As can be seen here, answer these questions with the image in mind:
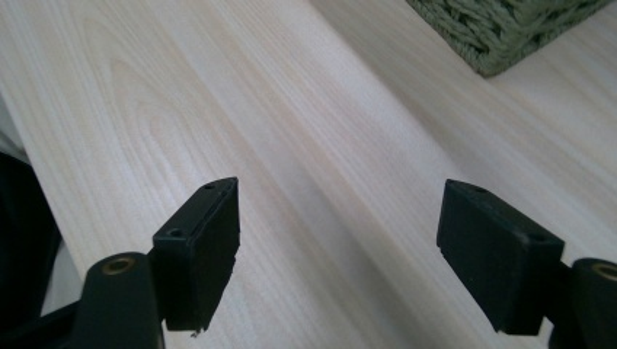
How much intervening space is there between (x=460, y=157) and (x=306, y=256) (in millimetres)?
86

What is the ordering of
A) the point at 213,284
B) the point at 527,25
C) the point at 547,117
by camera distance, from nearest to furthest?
1. the point at 213,284
2. the point at 527,25
3. the point at 547,117

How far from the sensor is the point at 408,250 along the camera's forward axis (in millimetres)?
141

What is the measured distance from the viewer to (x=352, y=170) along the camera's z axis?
0.508 ft

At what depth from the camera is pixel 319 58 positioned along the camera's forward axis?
0.573ft

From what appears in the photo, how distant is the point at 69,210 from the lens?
0.168 meters

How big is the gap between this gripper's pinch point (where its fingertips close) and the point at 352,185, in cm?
4.2

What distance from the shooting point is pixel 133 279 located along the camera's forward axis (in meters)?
0.060

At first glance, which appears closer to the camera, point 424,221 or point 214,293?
point 214,293

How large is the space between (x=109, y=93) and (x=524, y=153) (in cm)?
22.5

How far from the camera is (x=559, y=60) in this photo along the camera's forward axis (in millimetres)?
157

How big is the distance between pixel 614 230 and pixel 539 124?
0.054 metres

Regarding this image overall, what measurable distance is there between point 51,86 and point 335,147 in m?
0.179

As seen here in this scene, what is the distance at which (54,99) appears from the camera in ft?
0.623

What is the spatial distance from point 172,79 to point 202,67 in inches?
0.75

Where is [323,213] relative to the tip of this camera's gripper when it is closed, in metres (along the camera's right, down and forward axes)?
(-0.001, 0.012, 0.038)

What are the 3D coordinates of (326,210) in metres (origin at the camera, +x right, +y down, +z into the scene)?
(0.009, 0.017, 0.151)

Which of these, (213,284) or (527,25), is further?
(527,25)

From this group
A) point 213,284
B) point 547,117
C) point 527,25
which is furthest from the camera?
point 547,117

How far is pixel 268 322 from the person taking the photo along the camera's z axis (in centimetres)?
14.0

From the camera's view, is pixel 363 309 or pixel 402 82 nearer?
pixel 363 309

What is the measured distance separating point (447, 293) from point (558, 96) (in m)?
0.109

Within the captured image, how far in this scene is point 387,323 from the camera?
0.440 feet

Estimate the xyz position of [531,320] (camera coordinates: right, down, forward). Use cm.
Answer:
(4.9, 3.2, 6.9)

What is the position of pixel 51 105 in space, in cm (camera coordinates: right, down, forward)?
(-15.4, -4.1, 18.9)

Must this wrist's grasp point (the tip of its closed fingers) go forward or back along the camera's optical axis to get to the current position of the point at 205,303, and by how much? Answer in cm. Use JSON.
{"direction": "back", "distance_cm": 3.9}

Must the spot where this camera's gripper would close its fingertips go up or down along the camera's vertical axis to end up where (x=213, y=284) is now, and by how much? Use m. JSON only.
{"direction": "down", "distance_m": 0.021}
